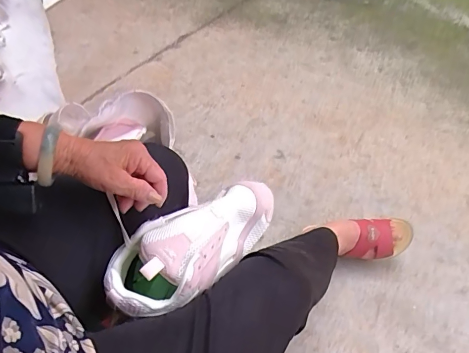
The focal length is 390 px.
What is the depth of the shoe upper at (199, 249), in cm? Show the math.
Opposite edges: (109, 202), (274, 202)
Actual size ≈ 20.7 cm
Size in the image = 274 − 109 = 165 px
Distance from the camera = focal length × actual size / size in the image = 390 × 20.7 / 165 = 48.9 cm
